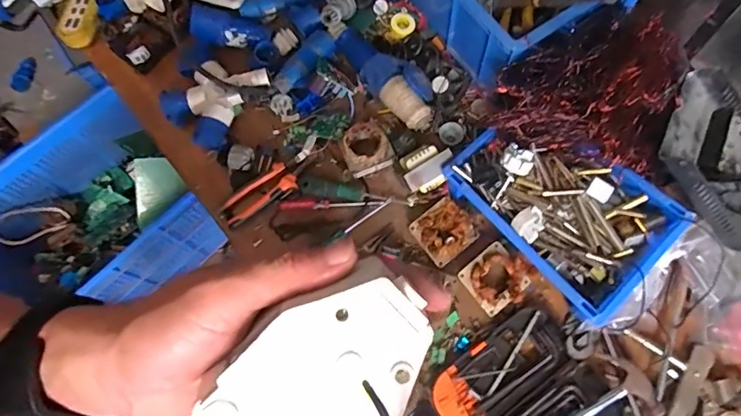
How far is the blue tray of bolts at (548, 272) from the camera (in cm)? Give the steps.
Endpoints: (479, 137), (648, 276)
Actual size ≈ 32.8 cm
Apparent size = √((648 − 479)² + (276 − 137)²) = 219 px
Focal length ≈ 490 px
Distance = focal length × actual size ÷ apparent size = 490 × 32.8 ÷ 219 = 73.4 cm
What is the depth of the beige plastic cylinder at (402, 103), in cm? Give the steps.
Endpoints: (385, 83), (427, 129)
Actual size ≈ 10.8 cm
Apparent size = √((427 − 385)² + (129 − 83)²) = 62 px
Distance = focal length × actual size ÷ apparent size = 490 × 10.8 ÷ 62 = 85.4 cm
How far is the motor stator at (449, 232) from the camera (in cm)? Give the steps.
Endpoints: (424, 251), (471, 213)
Actual size ≈ 9.5 cm
Apparent size = √((471 − 424)² + (251 − 213)²) = 60 px
Distance = focal length × actual size ÷ apparent size = 490 × 9.5 ÷ 60 = 77.6 cm
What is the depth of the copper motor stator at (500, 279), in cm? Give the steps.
Endpoints: (474, 300), (522, 258)
Actual size ≈ 9.6 cm
Apparent size = √((522 − 474)² + (300 − 258)²) = 64 px
Distance = focal length × actual size ÷ apparent size = 490 × 9.6 ÷ 64 = 73.5 cm
